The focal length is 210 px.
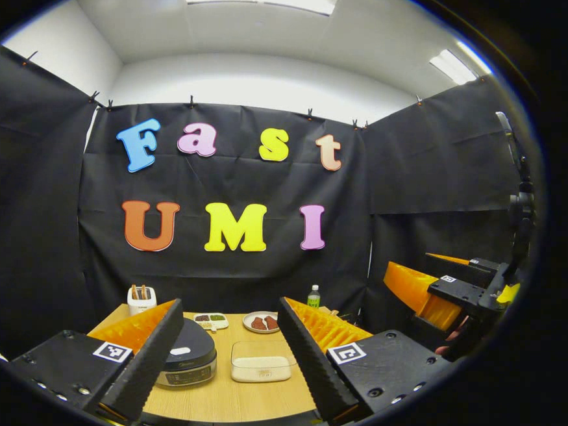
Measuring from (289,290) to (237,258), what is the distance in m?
0.365

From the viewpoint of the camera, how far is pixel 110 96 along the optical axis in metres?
0.801

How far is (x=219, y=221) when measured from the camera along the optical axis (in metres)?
1.019

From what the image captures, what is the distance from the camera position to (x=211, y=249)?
3.247 ft

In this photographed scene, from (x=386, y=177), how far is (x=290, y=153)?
0.652 meters

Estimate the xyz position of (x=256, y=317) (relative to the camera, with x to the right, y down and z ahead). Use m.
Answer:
(-0.100, 0.521, 0.805)

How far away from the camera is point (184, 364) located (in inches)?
10.78

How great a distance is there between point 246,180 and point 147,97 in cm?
95.6

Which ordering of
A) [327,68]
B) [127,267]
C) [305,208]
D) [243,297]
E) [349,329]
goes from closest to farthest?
[349,329] → [127,267] → [243,297] → [305,208] → [327,68]

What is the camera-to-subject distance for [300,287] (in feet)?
3.649

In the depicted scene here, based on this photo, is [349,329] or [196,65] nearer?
[349,329]

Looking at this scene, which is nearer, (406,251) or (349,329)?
(349,329)

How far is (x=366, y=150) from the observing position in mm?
1343

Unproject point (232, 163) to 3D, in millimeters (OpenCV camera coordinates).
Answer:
(-271, -305, 1058)

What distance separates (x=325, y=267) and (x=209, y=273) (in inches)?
25.42

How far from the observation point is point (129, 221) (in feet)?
2.702

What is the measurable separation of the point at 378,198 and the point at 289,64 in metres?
1.532

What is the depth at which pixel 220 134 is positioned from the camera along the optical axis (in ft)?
3.447

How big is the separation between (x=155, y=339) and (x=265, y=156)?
114.1 centimetres

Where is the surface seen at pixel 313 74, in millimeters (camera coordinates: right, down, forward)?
(377, -1476, 1557)

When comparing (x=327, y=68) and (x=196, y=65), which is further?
(x=327, y=68)

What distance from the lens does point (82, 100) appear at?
540 millimetres

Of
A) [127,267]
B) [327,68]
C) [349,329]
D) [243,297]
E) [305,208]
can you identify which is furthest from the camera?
[327,68]
